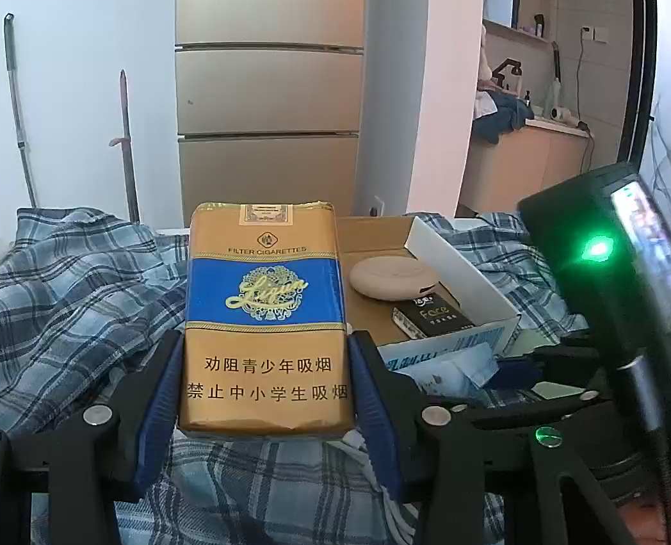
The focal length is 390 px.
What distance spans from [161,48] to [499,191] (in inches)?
57.01

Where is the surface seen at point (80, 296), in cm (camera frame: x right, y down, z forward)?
(-19.9, 2.3, 26.5)

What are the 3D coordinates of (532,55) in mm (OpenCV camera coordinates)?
(1121, -1110, 1698)

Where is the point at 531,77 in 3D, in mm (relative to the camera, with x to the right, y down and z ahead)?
(1111, -1000, 1759)

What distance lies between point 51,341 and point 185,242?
197 millimetres

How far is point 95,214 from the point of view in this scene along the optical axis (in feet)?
1.176

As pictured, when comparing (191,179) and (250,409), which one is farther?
(191,179)

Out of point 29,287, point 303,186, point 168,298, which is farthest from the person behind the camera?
point 303,186

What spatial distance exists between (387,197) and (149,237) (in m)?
1.230

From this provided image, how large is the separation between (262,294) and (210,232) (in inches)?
1.18

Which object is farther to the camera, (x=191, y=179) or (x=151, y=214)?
(x=151, y=214)

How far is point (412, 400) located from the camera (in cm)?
8.8

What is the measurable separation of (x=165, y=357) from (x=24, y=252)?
0.276m

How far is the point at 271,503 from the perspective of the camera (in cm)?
16.5

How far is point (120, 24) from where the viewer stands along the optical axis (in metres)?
1.079

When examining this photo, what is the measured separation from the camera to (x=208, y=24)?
814 mm

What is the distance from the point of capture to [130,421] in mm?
71

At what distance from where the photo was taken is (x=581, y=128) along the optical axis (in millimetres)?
1554

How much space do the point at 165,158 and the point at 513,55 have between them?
69.96 inches

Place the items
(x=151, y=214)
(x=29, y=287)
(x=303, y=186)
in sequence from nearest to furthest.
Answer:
1. (x=29, y=287)
2. (x=303, y=186)
3. (x=151, y=214)

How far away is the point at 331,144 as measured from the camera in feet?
3.593

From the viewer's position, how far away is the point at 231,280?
0.124 meters
